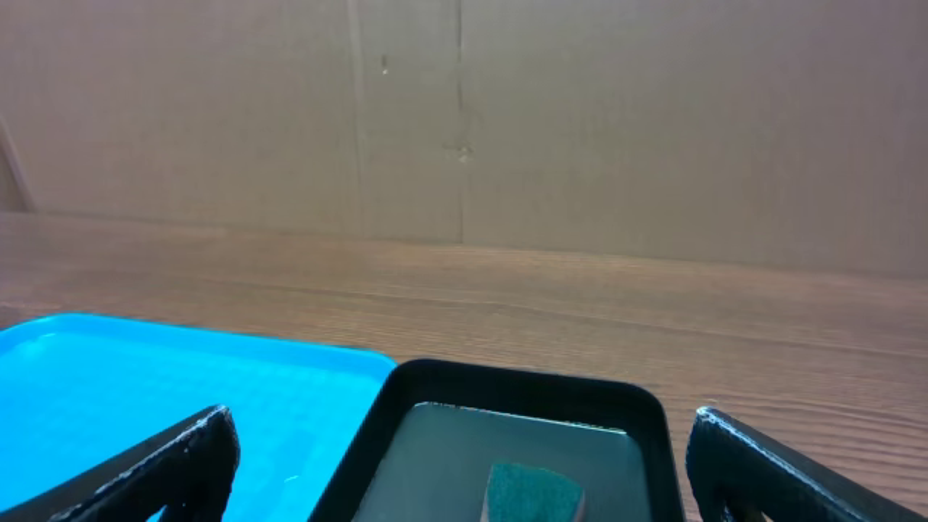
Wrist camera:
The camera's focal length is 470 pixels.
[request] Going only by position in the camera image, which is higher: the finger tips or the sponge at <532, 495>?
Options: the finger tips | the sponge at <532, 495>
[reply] the finger tips
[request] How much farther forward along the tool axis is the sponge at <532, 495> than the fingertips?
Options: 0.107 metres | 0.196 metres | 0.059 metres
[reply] 0.107 metres
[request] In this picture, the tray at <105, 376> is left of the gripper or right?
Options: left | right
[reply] left
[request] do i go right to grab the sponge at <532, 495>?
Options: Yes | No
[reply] Yes
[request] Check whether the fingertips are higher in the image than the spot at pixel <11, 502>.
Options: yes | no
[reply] yes
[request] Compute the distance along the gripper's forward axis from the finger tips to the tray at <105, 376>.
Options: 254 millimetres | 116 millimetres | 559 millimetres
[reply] 254 millimetres
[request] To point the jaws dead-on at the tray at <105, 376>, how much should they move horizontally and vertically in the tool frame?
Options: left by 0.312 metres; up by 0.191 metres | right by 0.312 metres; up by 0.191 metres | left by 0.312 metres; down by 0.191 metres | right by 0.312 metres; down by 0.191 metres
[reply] left by 0.312 metres; down by 0.191 metres
